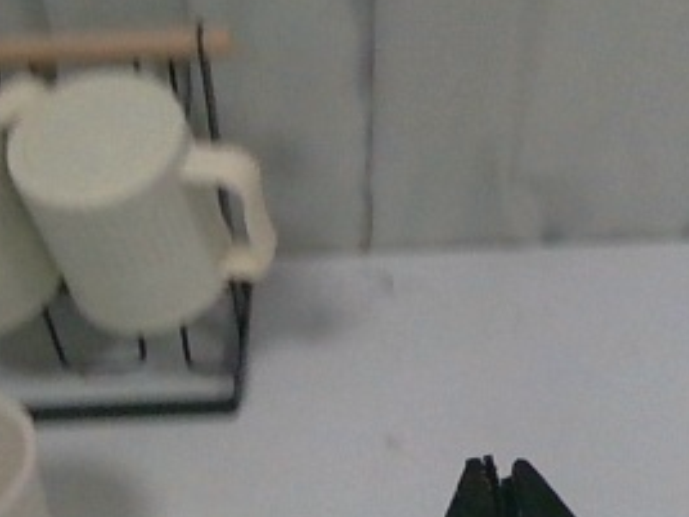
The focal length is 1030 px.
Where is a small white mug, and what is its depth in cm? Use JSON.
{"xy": [119, 186], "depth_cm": 40.6}
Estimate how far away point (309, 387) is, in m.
0.525
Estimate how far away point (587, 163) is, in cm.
59.2
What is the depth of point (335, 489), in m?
0.462
